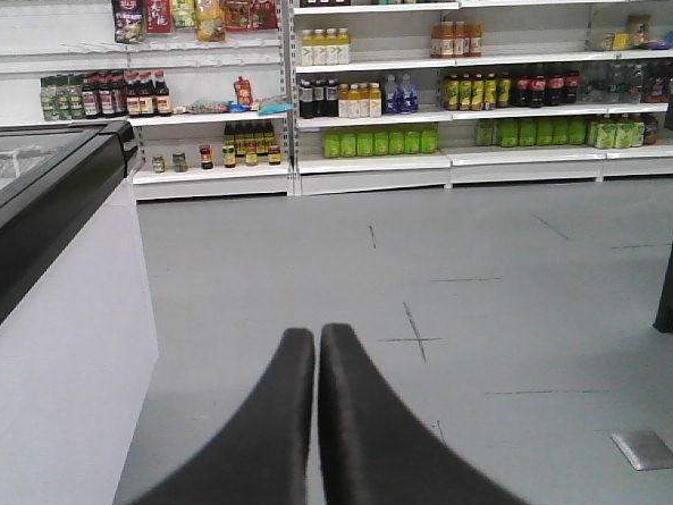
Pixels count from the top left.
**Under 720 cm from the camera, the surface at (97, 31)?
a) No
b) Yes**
b)

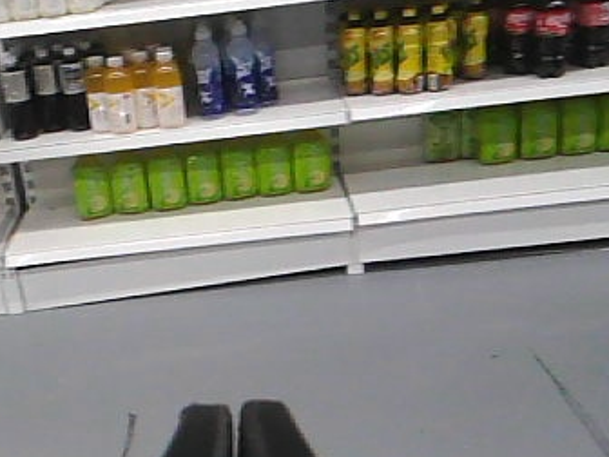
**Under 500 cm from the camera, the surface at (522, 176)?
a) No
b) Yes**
b)

